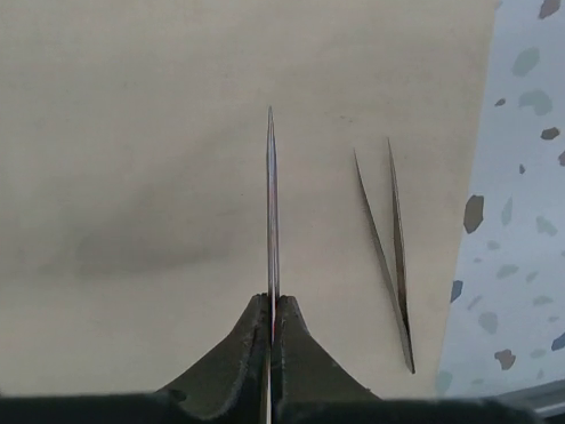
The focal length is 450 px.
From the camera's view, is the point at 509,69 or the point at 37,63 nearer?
the point at 37,63

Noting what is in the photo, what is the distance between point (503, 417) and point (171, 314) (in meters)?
0.18

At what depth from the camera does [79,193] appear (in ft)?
0.57

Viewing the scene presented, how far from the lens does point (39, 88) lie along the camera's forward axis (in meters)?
0.16

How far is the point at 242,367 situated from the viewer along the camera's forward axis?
0.283ft

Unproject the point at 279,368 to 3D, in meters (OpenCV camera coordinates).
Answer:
(-0.001, 0.030, 0.086)

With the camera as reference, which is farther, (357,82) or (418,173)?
(418,173)

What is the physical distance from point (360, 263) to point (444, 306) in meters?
0.06

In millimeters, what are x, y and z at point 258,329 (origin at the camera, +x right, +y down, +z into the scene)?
(-6, 29, 109)

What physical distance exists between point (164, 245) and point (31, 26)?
90mm

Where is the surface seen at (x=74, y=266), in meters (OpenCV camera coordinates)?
(-0.085, 0.023, 0.184)

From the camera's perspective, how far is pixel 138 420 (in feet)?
0.10

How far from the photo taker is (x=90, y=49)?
15.8 centimetres

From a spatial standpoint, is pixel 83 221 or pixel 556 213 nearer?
pixel 83 221

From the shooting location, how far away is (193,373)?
0.279ft

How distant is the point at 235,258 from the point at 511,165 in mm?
142

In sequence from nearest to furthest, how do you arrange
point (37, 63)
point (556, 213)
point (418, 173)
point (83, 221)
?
1. point (37, 63)
2. point (83, 221)
3. point (418, 173)
4. point (556, 213)

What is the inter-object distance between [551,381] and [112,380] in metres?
0.27

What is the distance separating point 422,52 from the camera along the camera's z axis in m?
0.18

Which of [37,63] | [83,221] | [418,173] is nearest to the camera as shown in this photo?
[37,63]

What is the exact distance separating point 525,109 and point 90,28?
0.19 meters

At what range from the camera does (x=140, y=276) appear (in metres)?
0.19

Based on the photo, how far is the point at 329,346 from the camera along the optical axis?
8.94 inches
